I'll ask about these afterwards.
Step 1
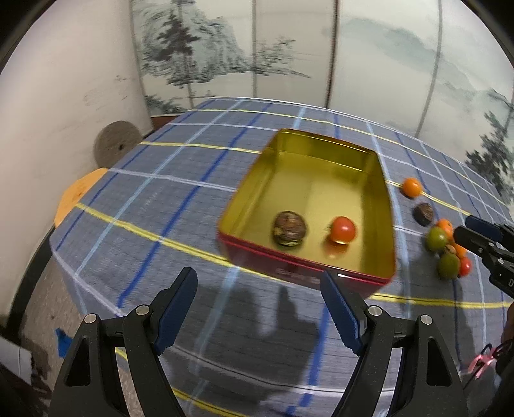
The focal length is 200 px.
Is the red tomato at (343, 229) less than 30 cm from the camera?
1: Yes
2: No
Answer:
1
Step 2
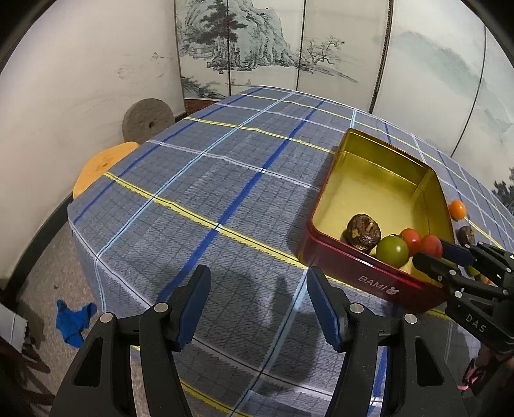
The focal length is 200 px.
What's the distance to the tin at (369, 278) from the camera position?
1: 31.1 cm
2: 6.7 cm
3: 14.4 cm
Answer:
3
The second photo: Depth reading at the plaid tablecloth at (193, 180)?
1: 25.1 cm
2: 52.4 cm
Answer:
1
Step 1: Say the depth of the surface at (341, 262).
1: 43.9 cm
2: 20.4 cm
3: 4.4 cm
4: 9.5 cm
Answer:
2
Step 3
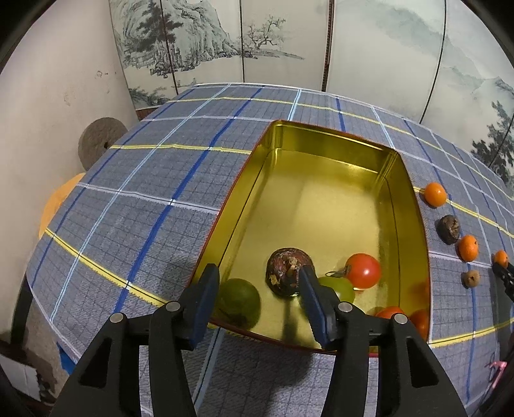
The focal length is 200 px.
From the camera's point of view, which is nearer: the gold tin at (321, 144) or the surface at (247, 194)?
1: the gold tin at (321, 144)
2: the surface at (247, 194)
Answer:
2
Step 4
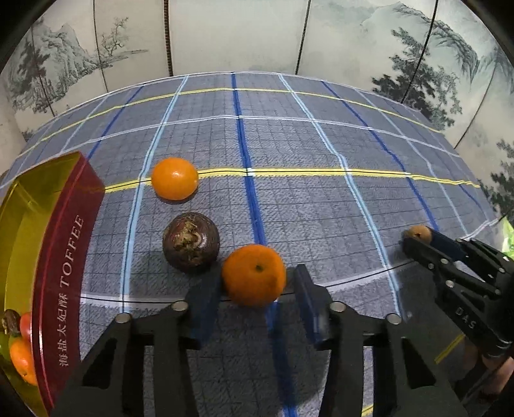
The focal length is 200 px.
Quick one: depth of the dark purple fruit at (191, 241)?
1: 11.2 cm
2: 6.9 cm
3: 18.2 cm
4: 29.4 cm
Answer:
1
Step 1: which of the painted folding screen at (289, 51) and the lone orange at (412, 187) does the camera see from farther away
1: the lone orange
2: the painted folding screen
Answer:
2
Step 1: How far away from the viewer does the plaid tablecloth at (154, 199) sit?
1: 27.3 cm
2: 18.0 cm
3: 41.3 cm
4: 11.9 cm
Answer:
1
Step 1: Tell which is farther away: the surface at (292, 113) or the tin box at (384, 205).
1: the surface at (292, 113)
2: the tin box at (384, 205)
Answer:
1
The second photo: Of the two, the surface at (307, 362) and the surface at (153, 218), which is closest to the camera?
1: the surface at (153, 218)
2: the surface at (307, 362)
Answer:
2
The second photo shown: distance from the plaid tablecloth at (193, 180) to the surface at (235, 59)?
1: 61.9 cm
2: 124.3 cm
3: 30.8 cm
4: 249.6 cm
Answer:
2
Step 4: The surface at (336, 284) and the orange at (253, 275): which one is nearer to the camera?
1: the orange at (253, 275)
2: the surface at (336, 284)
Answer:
1
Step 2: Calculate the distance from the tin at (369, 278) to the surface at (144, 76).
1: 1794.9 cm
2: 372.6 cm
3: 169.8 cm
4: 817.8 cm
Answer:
3
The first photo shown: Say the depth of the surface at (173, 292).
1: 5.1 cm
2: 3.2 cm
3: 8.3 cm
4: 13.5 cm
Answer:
3
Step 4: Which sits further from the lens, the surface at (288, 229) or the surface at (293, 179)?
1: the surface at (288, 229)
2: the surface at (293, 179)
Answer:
2
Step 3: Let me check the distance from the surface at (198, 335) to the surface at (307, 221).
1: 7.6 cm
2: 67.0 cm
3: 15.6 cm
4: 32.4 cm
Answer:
3
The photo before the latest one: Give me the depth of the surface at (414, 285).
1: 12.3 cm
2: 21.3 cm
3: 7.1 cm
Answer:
1
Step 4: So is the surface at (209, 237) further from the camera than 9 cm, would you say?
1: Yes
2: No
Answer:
1
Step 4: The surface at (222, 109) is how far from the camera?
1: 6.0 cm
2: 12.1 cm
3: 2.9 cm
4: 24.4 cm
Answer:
4
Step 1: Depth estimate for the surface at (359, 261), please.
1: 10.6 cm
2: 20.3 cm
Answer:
2
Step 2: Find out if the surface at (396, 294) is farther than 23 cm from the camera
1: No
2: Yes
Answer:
1
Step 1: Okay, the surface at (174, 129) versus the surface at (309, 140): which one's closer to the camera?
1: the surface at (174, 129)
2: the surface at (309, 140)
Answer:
2
